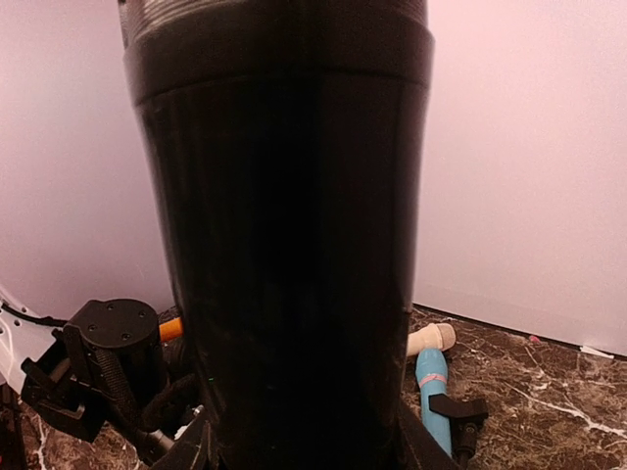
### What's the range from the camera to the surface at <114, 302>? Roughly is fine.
0.21 metres.

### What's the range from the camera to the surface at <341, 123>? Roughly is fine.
0.04 metres.

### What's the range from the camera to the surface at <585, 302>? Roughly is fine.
0.40 metres.

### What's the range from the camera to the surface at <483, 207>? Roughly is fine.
0.48 metres.

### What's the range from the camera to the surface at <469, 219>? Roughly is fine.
0.51 metres.

